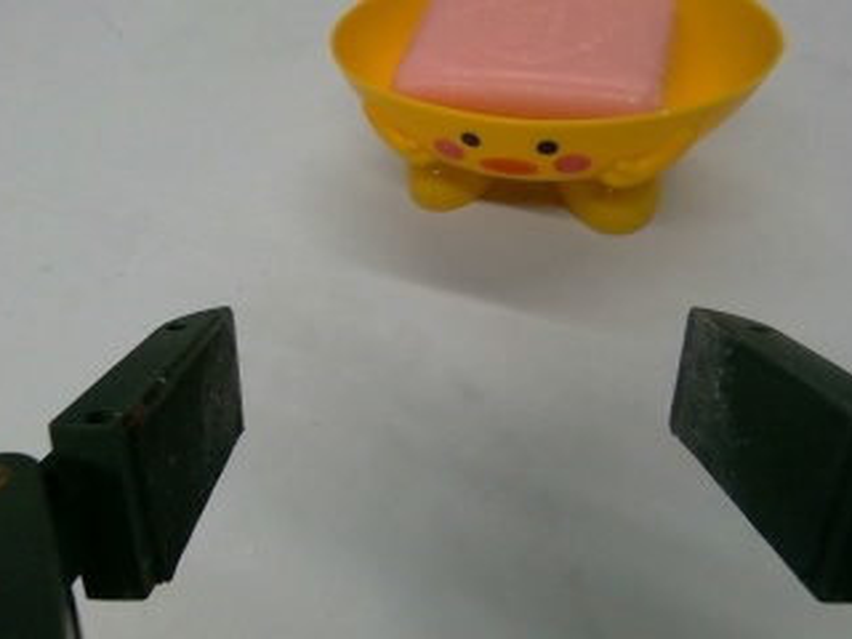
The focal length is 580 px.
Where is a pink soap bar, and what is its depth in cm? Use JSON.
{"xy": [517, 59], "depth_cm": 16.4}
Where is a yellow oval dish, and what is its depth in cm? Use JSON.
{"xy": [616, 153], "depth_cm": 15.3}
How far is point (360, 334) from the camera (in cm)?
19.3
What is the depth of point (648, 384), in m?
0.168
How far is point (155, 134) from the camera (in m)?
0.263
